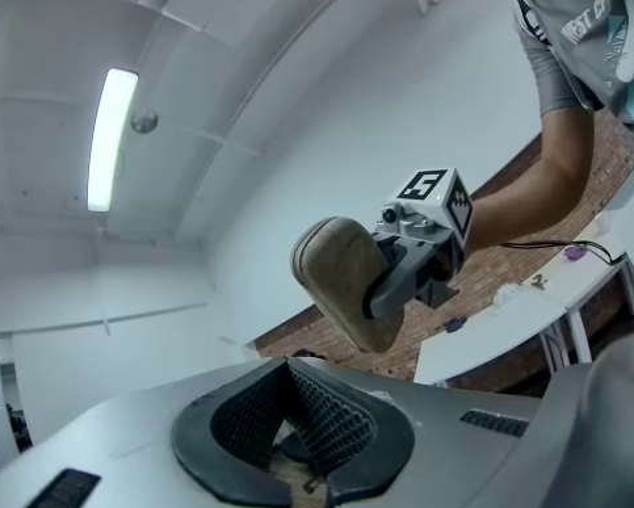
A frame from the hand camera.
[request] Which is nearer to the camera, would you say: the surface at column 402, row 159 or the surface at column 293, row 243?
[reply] surface at column 402, row 159
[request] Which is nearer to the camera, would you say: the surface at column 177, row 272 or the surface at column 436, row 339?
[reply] surface at column 436, row 339
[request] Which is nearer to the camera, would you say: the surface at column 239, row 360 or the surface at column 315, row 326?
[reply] surface at column 315, row 326
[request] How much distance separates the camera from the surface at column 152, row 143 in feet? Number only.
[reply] 4.9
